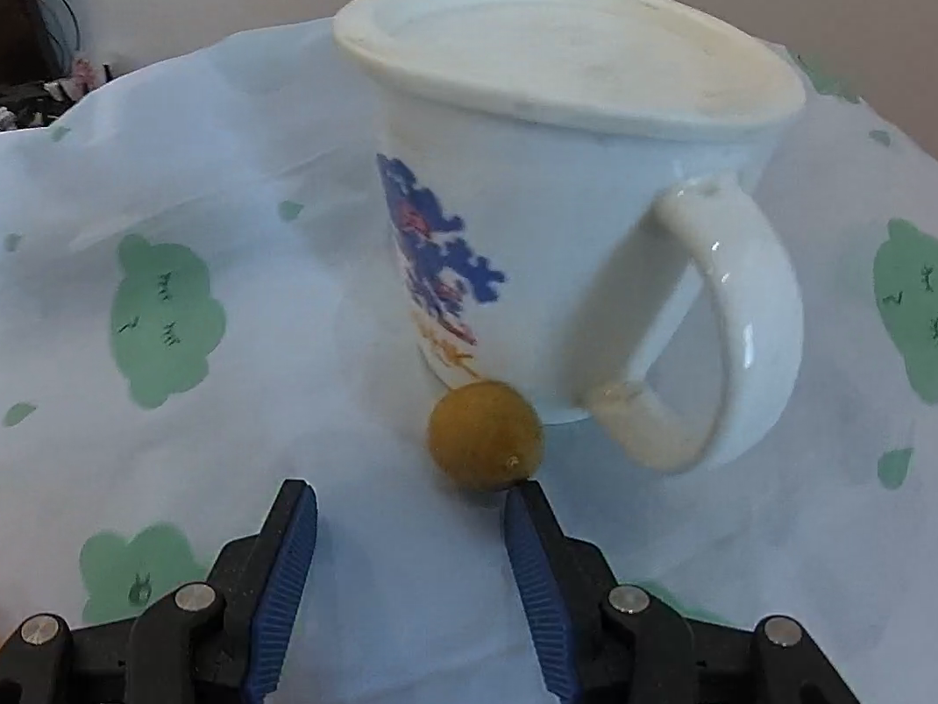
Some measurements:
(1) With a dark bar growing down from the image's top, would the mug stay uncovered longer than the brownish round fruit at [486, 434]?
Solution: no
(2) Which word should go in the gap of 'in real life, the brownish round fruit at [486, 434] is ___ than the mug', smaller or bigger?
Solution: smaller
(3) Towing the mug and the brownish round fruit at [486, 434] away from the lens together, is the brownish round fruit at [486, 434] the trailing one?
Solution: no
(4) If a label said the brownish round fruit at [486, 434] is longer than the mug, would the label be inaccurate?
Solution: yes
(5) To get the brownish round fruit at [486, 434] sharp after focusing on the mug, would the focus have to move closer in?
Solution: no
